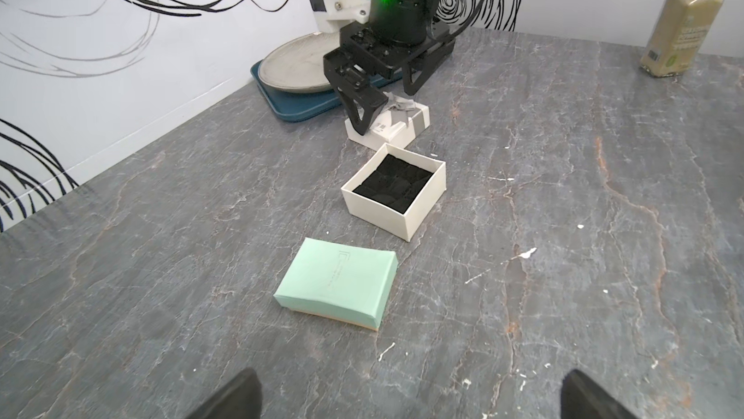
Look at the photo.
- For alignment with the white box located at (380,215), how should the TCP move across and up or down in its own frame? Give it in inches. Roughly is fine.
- 1 in to the left, 2 in down.
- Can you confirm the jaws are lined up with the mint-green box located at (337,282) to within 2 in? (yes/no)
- No.
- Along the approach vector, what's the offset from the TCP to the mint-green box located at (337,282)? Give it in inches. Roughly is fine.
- 5 in.
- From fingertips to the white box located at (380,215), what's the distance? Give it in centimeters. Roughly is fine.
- 20 cm.
